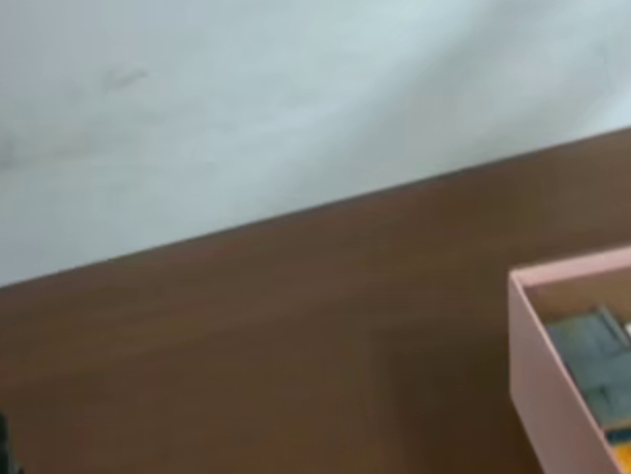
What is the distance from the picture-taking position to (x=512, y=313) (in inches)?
15.37

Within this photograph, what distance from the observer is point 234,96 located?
1.958 ft

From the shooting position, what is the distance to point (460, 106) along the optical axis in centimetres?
64.7

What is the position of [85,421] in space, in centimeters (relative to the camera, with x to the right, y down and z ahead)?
(-16.2, 13.0, 48.7)

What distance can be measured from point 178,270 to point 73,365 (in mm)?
127

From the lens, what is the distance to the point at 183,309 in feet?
1.883

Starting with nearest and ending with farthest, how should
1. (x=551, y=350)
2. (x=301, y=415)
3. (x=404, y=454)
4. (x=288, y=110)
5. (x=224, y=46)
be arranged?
(x=551, y=350) → (x=404, y=454) → (x=301, y=415) → (x=224, y=46) → (x=288, y=110)

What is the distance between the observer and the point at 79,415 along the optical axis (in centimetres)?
49.2

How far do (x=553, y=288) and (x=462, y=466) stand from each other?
11.9cm

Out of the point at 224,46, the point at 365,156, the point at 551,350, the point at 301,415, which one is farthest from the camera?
the point at 365,156

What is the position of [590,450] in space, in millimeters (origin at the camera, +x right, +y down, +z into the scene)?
(124, 95, 300)

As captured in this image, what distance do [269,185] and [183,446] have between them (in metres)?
0.275

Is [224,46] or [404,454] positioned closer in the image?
[404,454]

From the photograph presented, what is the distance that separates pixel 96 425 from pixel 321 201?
29.9 cm

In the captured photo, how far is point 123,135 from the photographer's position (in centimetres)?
59.7

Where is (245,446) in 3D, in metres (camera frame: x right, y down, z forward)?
(-0.045, 0.135, 0.445)

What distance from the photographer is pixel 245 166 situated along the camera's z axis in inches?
25.03

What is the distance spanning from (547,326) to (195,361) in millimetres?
263

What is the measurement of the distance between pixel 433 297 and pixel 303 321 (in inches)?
4.12

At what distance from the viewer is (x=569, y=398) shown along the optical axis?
31.7 cm

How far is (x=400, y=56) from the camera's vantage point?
608 mm

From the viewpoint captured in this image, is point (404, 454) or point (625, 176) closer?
point (404, 454)

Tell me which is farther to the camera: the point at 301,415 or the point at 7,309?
the point at 7,309
